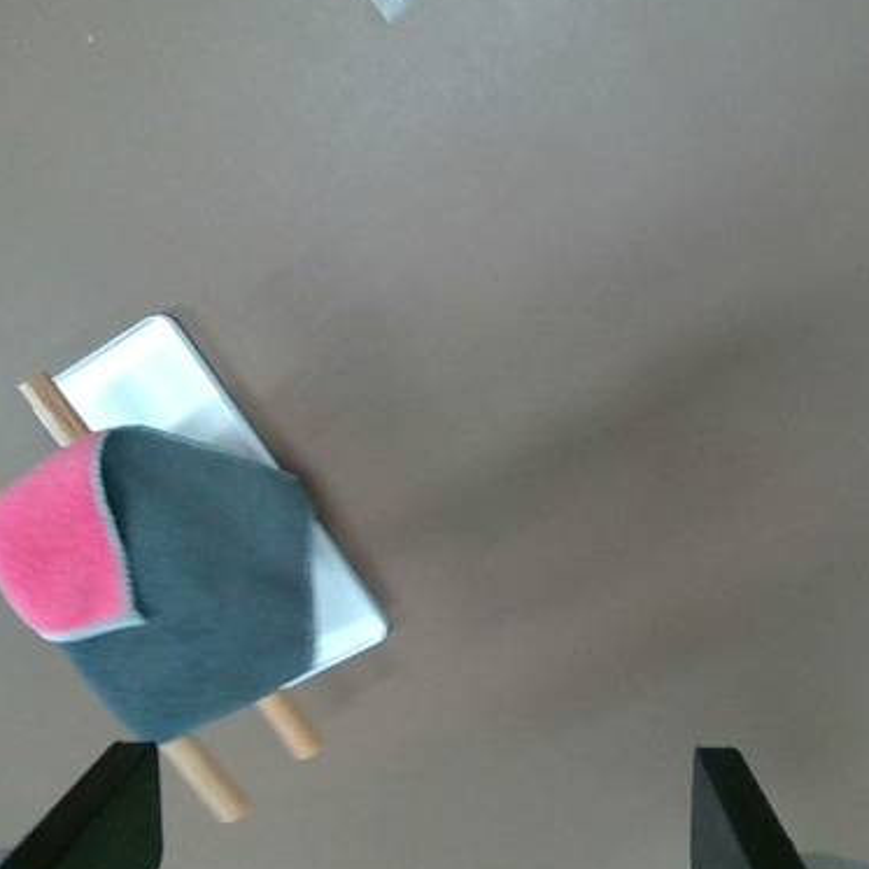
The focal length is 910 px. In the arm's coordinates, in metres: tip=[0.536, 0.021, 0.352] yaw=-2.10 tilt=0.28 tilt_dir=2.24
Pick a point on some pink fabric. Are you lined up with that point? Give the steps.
Pink fabric: at (43, 539)
Going straight down, the gripper lands at: (533, 311)
Offset right in the picture ≈ -0.217 m
Offset up in the picture ≈ -0.073 m
Picture right, in the arm's axes = (cos(yaw), sin(yaw)) = (cos(-2.10), sin(-2.10)) = (-0.505, -0.863)
Picture up, in the arm's axes = (-sin(yaw), cos(yaw)) = (0.863, -0.505)
Move = offset right · picture right + offset up · picture up = -0.217 · (-0.505, -0.863) + (-0.073) · (0.863, -0.505) = (0.047, 0.224) m
Target = tip + move = (0.536, 0.021) + (0.047, 0.224) = (0.583, 0.245) m
Distance to move = √(0.047² + 0.224²) = 0.229 m
Lined up (within 0.02 m)? 0.229 ≥ 0.02, so no
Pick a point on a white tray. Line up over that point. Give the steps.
White tray: at (150, 378)
Going straight down, the gripper lands at: (533, 311)
Offset right in the picture ≈ -0.224 m
Offset up in the picture ≈ -0.039 m
Picture right, in the arm's axes = (cos(yaw), sin(yaw)) = (cos(-2.10), sin(-2.10)) = (-0.505, -0.863)
Picture up, in the arm's axes = (-sin(yaw), cos(yaw)) = (0.863, -0.505)
Move = offset right · picture right + offset up · picture up = -0.224 · (-0.505, -0.863) + (-0.039) · (0.863, -0.505) = (0.079, 0.213) m
Target = tip + move = (0.536, 0.021) + (0.079, 0.213) = (0.615, 0.234) m
Distance to move = √(0.079² + 0.213²) = 0.227 m
Lined up to begin with (within 0.02 m)? 0.227 ≥ 0.02, so no
